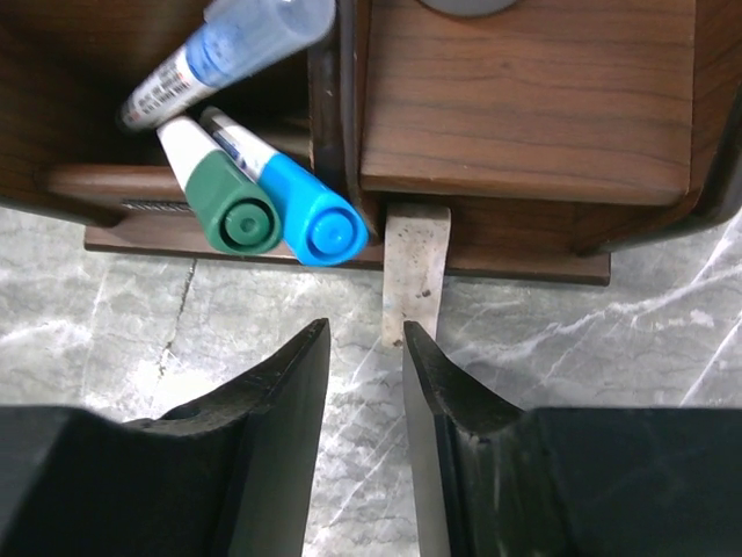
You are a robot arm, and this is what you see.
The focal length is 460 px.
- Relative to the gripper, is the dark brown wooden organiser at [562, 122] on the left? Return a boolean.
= false
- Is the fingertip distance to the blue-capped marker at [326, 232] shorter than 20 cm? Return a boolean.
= true
